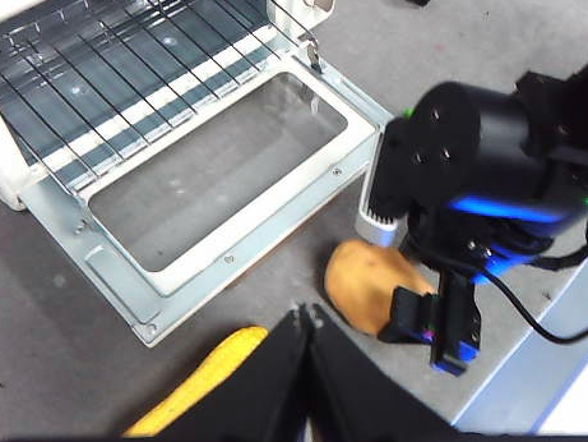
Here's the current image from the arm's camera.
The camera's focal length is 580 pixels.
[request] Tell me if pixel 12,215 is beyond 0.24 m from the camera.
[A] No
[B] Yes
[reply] [B] Yes
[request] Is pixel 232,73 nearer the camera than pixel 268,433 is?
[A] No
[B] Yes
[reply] [A] No
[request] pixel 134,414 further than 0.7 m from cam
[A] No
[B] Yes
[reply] [A] No
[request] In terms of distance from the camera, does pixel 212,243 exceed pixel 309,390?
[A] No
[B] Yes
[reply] [B] Yes
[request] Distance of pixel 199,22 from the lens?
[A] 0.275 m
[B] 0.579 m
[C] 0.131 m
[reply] [B] 0.579 m
